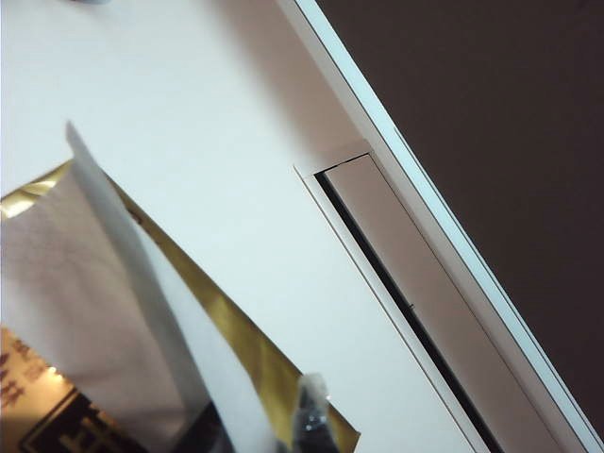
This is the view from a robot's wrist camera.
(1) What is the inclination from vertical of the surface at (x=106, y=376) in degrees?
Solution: About 48°.
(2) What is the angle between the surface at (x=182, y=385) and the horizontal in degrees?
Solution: About 19°.
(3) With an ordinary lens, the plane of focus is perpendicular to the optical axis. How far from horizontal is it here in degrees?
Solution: About 51°.
